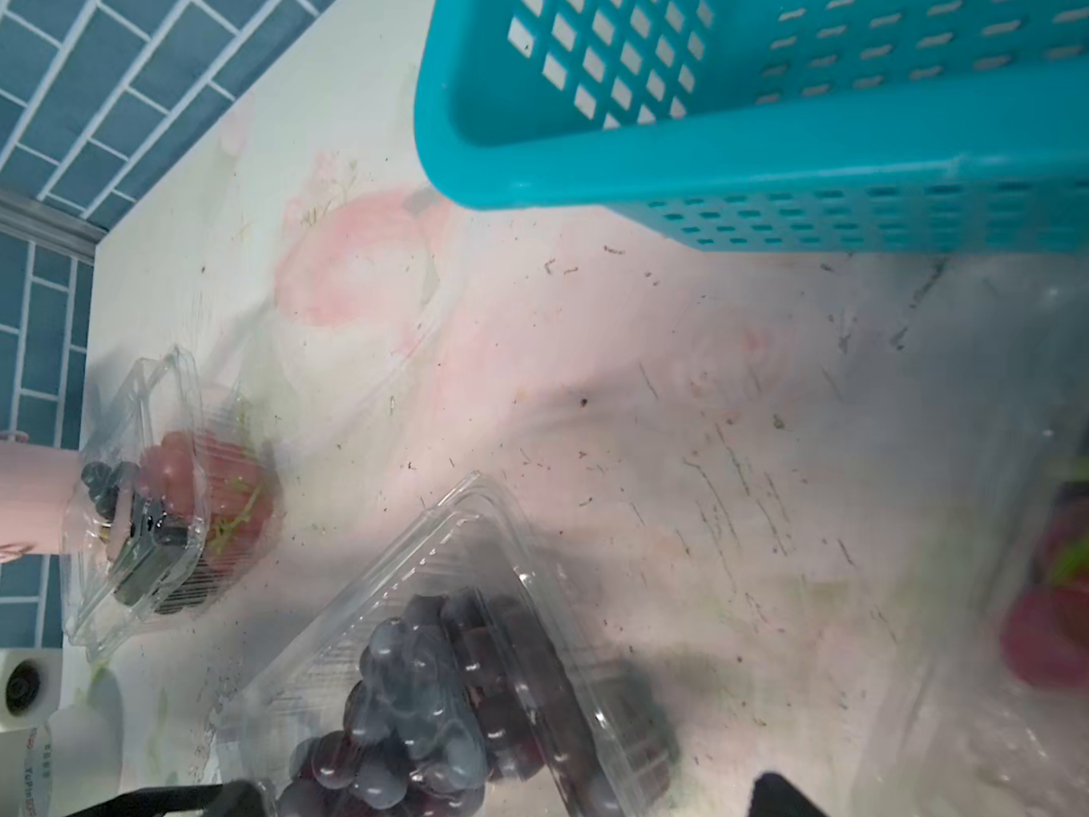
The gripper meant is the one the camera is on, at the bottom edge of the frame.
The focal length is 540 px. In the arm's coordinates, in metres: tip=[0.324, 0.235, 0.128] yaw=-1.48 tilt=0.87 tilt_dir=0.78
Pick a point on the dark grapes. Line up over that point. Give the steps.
Dark grapes: pixel (424, 709)
Where the gripper would land: (698, 695)
Gap right in the picture ≈ -0.078 m
Gap up in the picture ≈ -0.006 m
Picture right, in the arm's axes = (cos(yaw), sin(yaw)) = (cos(-1.48), sin(-1.48)) = (0.091, -0.996)
Picture up, in the arm's axes = (-sin(yaw), cos(yaw)) = (0.996, 0.091)
Move = gap right * picture right + gap up * picture up = -0.078 * (0.091, -0.996) + (-0.006) * (0.996, 0.091) = (-0.013, 0.077) m
Goal = tip + move = (0.324, 0.235) + (-0.013, 0.077) = (0.311, 0.312) m
Length of the move = sqrt((-0.013)^2 + 0.077^2) = 0.078 m
Lined up already (within 0.02 m)? 0.078 >= 0.02, so no
